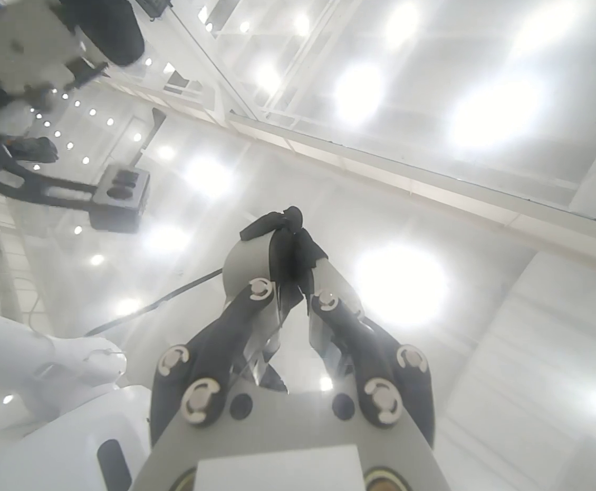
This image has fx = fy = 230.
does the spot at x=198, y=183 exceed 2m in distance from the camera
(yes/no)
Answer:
Yes
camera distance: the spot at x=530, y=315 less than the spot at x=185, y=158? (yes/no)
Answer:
Yes
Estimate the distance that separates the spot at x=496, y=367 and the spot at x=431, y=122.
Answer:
I'd say 3.89m.
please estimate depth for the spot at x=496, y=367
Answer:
The camera is 3.64m from the spot at x=496, y=367.
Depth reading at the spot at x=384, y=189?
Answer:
It's 4.17m away.
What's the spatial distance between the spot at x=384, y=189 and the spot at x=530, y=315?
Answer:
About 2.91m, straight-line.
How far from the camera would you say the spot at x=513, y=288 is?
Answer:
3.67m.
